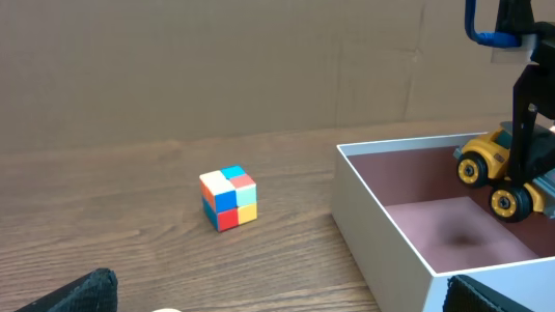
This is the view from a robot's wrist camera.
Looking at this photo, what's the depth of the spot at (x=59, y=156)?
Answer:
About 54.9 cm.
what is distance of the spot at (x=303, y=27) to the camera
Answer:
I'd say 55.5 cm.
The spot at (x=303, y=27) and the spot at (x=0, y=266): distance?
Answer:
Estimated: 50.3 cm.
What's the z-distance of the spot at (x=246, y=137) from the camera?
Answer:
That's 60.7 cm.
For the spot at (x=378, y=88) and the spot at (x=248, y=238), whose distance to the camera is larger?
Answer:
The spot at (x=378, y=88), it's more distant.
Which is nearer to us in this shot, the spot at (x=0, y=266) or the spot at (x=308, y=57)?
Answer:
That would be the spot at (x=0, y=266).
